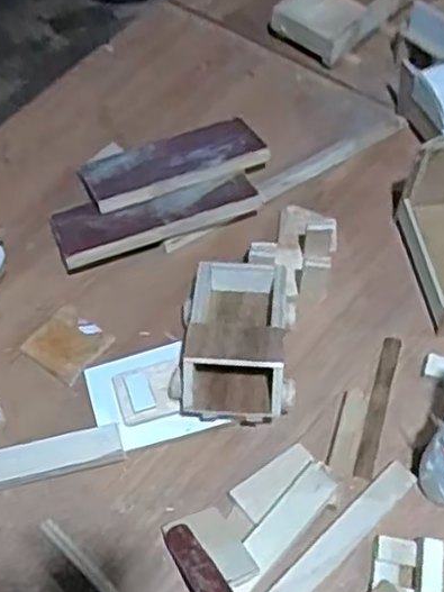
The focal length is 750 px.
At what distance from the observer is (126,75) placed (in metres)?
1.05

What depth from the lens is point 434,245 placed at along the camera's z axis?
0.86 m

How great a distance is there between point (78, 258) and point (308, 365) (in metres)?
0.27

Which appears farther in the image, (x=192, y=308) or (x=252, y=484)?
(x=192, y=308)

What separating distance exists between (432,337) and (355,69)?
1.415 feet

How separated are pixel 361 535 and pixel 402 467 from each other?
3.15 inches

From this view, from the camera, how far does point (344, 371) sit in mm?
780

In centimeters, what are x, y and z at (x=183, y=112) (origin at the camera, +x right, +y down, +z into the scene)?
(-4.9, -22.5, 97.5)

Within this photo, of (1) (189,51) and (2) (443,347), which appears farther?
(1) (189,51)

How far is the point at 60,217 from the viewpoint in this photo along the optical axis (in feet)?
2.87

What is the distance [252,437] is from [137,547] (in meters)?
0.16

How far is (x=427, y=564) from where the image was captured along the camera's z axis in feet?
2.12

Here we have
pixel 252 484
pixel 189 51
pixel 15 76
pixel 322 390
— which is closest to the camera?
pixel 252 484

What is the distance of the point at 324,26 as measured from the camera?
40.82 inches

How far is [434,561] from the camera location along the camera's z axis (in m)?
0.65

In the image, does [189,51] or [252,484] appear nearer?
[252,484]

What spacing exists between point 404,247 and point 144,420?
357 mm

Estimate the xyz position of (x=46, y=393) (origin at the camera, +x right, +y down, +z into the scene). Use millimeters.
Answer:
(-181, 101, 760)

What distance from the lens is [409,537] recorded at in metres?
0.68

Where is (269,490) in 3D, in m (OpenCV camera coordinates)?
(0.044, 0.180, 0.685)

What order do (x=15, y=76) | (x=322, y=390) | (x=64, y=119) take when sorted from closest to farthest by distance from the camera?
(x=322, y=390) → (x=64, y=119) → (x=15, y=76)

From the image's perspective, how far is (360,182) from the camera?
0.92m

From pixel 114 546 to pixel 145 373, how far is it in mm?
175
